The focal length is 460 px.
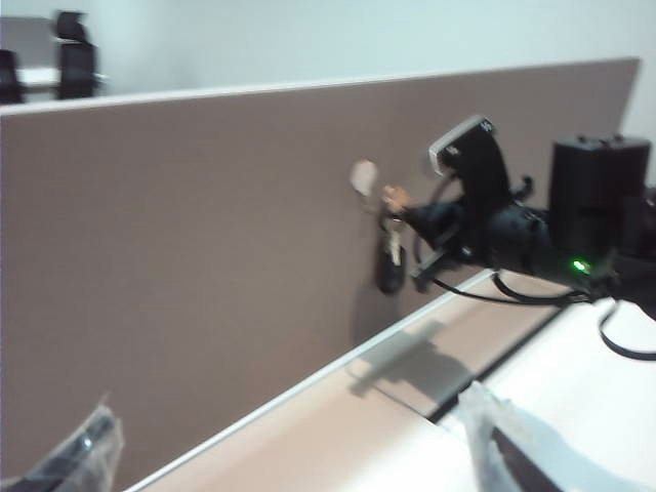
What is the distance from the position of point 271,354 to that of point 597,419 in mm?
363

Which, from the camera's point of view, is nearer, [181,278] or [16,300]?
[16,300]

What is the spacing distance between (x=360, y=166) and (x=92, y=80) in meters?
2.90

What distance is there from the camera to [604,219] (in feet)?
1.03

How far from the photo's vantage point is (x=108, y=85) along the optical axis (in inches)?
129.98

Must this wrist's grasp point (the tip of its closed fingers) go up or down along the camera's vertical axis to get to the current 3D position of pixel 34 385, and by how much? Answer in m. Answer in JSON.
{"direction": "down", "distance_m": 0.054}

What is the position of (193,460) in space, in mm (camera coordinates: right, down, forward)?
(-139, 207, 453)

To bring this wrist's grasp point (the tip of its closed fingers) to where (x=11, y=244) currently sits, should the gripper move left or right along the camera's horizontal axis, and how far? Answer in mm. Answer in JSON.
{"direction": "left", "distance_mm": 178}

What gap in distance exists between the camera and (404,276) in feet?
1.83

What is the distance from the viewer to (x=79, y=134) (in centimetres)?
27.6

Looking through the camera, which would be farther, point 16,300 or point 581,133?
point 581,133

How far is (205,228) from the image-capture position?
0.36 metres

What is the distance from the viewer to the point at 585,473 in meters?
0.45

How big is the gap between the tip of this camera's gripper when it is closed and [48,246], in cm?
25.4

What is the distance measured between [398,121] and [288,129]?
0.14m

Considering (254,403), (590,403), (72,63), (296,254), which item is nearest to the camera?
(296,254)

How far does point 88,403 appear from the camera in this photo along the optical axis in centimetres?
34.2

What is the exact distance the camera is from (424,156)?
1.733ft

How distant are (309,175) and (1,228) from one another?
23.2 centimetres

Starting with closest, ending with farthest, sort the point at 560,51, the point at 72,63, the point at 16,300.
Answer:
the point at 16,300 < the point at 560,51 < the point at 72,63

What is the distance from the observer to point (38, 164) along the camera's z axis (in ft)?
0.87

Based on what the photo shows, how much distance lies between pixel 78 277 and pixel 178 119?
0.404 ft

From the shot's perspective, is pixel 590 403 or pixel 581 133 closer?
pixel 590 403

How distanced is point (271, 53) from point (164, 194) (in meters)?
2.05

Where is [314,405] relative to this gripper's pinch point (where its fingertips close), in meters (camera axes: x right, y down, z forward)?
(-0.016, 0.139, 0.426)

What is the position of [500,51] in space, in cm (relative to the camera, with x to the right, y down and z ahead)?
(42.6, -50.8, 121.5)

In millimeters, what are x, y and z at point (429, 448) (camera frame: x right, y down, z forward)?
(94, 203, 472)
